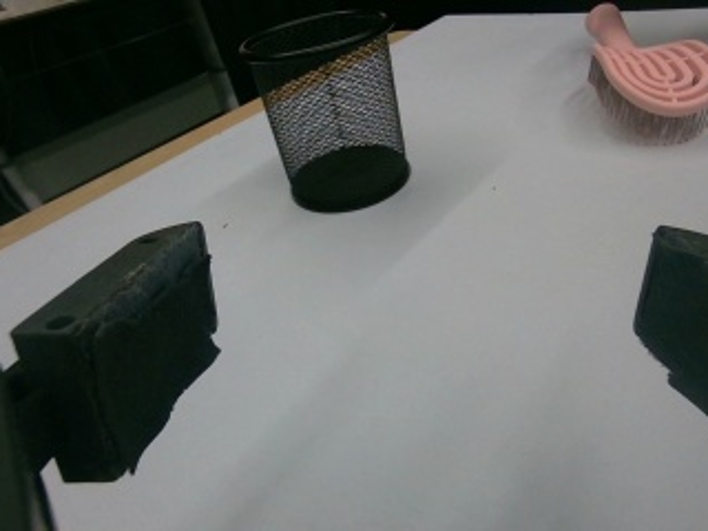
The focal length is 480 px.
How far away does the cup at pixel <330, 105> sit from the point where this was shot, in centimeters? 27 centimeters
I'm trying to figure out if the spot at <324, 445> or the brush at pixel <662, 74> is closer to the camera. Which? The spot at <324, 445>
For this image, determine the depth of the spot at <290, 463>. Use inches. 7 inches
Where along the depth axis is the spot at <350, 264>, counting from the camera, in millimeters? 261 millimeters
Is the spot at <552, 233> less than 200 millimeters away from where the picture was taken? No
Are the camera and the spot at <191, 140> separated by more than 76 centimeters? No
